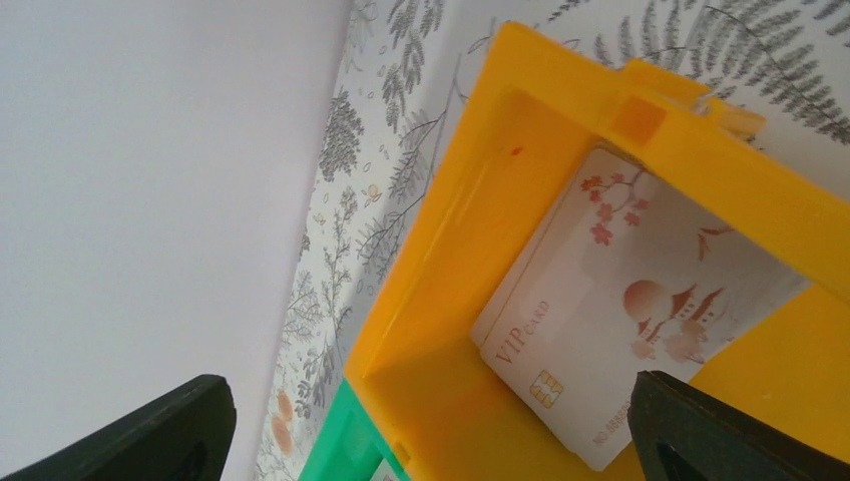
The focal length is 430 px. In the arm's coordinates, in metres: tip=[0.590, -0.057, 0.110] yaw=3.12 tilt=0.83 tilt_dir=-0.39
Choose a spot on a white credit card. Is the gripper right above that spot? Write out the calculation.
White credit card: pixel (621, 301)
Where the gripper would land: (565, 331)
Error right in the picture ≈ 0.016 m
Error up in the picture ≈ 0.013 m
Picture right, in the arm's axes = (cos(yaw), sin(yaw)) = (cos(3.12), sin(3.12)) = (-1.000, 0.022)
Picture up, in the arm's axes = (-sin(yaw), cos(yaw)) = (-0.022, -1.000)
Move = error right × picture right + error up × picture up = 0.016 × (-1.000, 0.022) + 0.013 × (-0.022, -1.000) = (-0.016, -0.013) m
New position = tip + move = (0.590, -0.057) + (-0.016, -0.013) = (0.574, -0.070) m
Length of the move = √((-0.016)² + (-0.013)²) = 0.021 m
Lined up (within 0.02 m)? 0.021 ≥ 0.02, so no
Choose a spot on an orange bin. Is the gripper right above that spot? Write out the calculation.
Orange bin: pixel (451, 332)
Where the gripper would land: (565, 331)
Error right in the picture ≈ -0.036 m
Error up in the picture ≈ -0.007 m
Picture right, in the arm's axes = (cos(yaw), sin(yaw)) = (cos(3.12), sin(3.12)) = (-1.000, 0.022)
Picture up, in the arm's axes = (-sin(yaw), cos(yaw)) = (-0.022, -1.000)
Move = error right × picture right + error up × picture up = -0.036 × (-1.000, 0.022) + (-0.007) × (-0.022, -1.000) = (0.036, 0.006) m
New position = tip + move = (0.590, -0.057) + (0.036, 0.006) = (0.626, -0.051) m
Length of the move = √(0.036² + 0.006²) = 0.036 m
Lined up (within 0.02 m)? 0.036 ≥ 0.02, so no
